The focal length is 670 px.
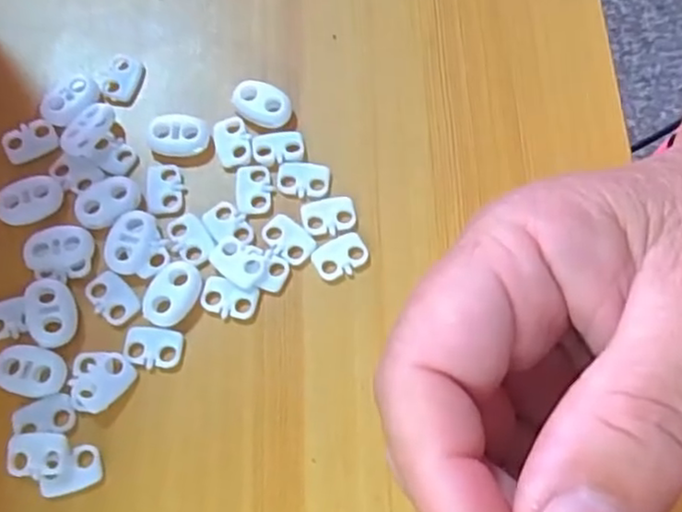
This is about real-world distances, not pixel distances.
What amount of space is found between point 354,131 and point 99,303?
0.11 m

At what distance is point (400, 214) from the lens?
0.23m

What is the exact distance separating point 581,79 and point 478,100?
3.8 cm

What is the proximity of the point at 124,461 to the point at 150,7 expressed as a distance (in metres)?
0.17

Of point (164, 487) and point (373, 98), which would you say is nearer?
point (164, 487)

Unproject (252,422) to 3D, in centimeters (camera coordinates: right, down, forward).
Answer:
(-2.7, 5.2, 20.8)

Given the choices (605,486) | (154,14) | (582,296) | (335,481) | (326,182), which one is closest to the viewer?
(605,486)

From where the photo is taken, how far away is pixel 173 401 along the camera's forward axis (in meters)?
0.21

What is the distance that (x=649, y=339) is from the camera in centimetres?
11.4

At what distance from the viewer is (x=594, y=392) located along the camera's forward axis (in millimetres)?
111

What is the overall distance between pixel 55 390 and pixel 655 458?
0.17m

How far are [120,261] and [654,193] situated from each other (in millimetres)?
161

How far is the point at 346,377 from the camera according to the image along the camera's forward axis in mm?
212

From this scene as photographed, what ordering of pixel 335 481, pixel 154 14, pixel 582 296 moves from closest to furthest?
pixel 582 296
pixel 335 481
pixel 154 14

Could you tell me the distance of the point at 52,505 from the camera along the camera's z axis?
19.9 centimetres

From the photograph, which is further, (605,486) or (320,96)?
(320,96)

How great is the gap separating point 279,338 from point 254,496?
4.9 centimetres

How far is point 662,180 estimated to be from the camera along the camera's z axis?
13.2 cm

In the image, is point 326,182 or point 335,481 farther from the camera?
point 326,182

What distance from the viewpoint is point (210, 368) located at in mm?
213

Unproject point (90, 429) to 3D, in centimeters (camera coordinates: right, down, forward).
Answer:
(-7.7, 5.3, 20.6)

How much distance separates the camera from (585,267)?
125mm

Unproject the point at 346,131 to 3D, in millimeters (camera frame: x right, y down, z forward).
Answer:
(2, -45, 244)
